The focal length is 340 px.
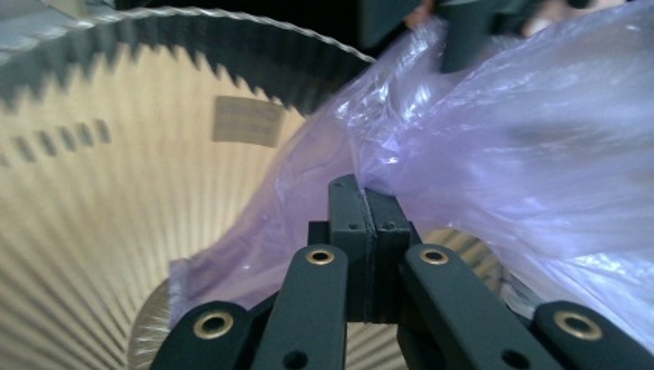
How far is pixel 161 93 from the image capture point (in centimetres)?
19.5

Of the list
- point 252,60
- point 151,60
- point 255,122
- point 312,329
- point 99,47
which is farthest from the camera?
point 255,122

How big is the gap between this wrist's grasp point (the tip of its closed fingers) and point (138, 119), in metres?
0.151

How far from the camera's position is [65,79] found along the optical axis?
5.82 inches

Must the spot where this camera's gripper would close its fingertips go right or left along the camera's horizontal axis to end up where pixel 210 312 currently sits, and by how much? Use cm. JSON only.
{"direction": "left", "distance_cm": 3.0}

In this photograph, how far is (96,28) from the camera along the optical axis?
5.95 inches

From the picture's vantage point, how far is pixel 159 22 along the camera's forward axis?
17.0 centimetres

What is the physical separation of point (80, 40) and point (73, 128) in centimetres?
4.2

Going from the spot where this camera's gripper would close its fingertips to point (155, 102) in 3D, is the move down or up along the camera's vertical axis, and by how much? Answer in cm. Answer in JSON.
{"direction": "up", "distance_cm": 5.5}

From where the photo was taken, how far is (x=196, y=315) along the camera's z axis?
0.183 feet

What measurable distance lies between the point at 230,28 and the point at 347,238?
164 mm

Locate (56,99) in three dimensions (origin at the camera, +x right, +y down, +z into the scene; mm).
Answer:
(-120, -38, 147)

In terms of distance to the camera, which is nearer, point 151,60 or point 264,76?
point 151,60

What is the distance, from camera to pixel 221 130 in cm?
23.8

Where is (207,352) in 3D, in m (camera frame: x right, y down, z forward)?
(-0.017, 0.025, 0.049)

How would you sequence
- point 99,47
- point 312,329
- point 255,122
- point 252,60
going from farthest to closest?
point 255,122 → point 252,60 → point 99,47 → point 312,329

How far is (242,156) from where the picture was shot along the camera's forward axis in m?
0.255

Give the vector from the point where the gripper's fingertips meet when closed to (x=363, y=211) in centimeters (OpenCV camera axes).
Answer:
(-0.1, 0.1, -2.4)

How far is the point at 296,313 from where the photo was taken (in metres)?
0.055

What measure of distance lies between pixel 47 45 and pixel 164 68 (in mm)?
57

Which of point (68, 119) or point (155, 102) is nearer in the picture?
point (68, 119)

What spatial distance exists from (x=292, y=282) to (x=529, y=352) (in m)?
0.038

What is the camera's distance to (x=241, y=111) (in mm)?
234

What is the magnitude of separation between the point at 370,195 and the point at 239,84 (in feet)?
0.510

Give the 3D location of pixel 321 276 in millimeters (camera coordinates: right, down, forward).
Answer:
(-1, 17, 63)

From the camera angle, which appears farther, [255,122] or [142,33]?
[255,122]

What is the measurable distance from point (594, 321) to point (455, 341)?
0.022 meters
